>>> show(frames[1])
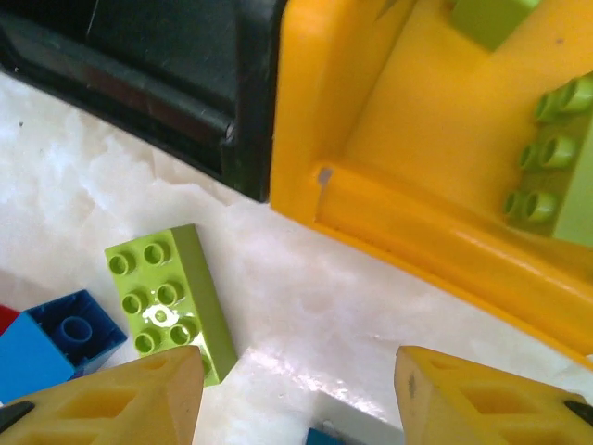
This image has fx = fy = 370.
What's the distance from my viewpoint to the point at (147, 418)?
0.061 m
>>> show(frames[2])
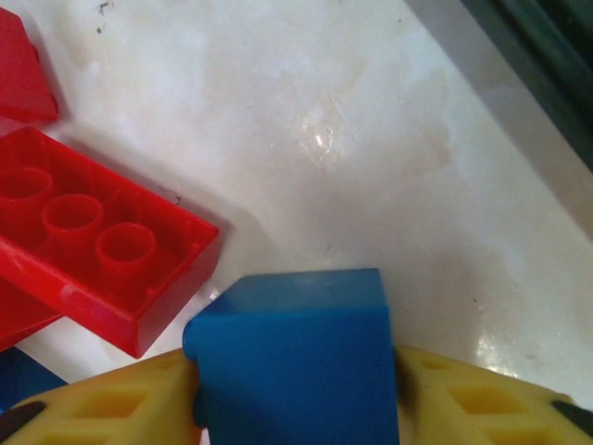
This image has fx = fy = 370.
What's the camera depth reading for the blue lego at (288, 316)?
0.071 m
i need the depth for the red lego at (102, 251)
0.080 m
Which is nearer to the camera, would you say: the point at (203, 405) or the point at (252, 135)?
the point at (203, 405)
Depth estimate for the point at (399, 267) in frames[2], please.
0.095 m
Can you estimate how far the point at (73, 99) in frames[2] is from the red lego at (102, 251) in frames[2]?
0.058 m
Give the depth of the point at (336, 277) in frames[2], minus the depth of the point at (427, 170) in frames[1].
-0.040 m
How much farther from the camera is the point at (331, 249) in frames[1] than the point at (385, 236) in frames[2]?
0.051 m
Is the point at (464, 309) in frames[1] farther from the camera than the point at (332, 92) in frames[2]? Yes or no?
yes
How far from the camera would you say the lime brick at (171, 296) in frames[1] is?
0.140 m
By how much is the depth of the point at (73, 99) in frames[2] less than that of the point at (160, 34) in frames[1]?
0.039 m
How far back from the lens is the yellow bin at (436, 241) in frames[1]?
0.096 m
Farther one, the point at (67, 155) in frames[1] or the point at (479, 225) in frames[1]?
the point at (67, 155) in frames[1]
